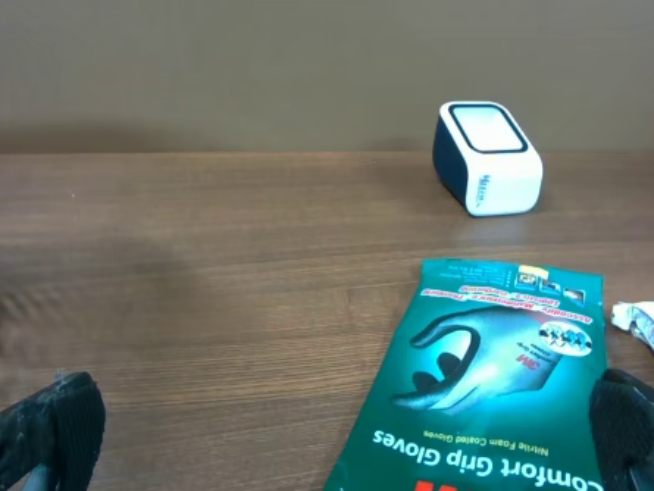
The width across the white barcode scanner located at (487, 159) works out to 12 cm.
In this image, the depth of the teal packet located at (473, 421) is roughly 27 cm.
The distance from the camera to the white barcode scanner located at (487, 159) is 49 cm.
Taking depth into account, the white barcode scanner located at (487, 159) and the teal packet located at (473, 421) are 29 cm apart.
